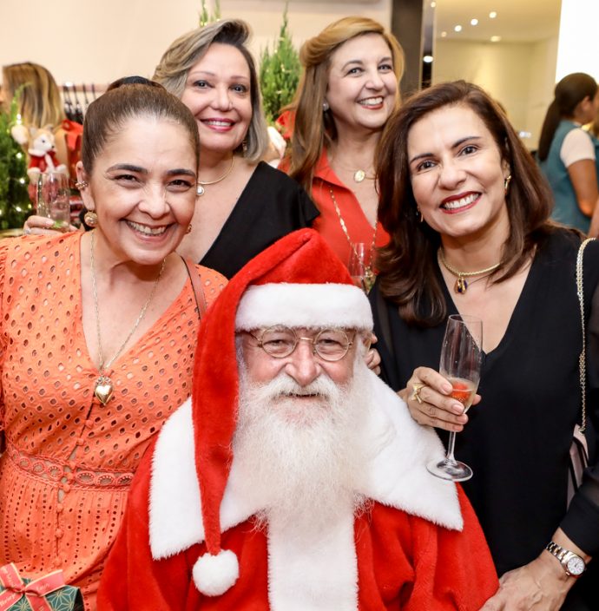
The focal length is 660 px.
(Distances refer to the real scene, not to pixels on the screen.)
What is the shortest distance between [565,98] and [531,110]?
2424 mm

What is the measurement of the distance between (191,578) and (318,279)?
821 mm

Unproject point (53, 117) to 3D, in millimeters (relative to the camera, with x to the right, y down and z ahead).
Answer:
(-1887, -1441, 5098)

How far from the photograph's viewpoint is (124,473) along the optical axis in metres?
1.80

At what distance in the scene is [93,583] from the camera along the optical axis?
177cm

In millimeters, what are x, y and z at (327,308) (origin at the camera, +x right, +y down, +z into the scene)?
(70, 8, 1650)

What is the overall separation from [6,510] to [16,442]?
19 cm

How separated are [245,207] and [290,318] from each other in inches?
45.2

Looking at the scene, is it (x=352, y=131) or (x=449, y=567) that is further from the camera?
(x=352, y=131)

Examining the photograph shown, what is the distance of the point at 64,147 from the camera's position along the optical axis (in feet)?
16.5

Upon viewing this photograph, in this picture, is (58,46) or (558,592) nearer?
(558,592)

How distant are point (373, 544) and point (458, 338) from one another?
0.59 meters

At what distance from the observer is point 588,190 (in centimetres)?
450

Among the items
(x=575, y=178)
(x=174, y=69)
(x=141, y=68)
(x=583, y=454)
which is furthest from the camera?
(x=141, y=68)

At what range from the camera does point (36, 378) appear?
5.80ft

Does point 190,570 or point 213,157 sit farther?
point 213,157

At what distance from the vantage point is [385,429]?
70.0 inches

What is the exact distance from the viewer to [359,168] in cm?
316

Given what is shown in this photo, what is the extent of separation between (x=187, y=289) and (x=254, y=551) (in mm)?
766

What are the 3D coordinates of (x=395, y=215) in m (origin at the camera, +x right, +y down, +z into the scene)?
(0.32, -0.30, 2.20)

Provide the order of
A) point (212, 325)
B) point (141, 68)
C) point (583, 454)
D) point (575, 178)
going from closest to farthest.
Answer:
point (212, 325), point (583, 454), point (575, 178), point (141, 68)

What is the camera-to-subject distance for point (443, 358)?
5.67 feet

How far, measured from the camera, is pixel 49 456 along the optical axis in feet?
5.89
